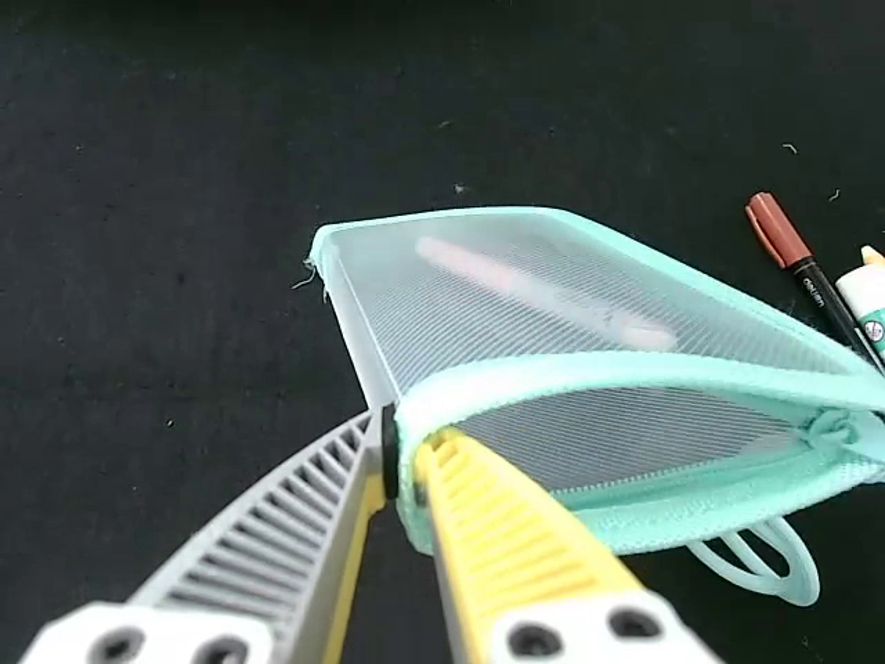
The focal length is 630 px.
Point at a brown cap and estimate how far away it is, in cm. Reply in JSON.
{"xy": [772, 227], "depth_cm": 28.9}
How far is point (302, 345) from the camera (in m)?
0.284
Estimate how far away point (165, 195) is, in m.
0.317
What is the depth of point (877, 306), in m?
0.254
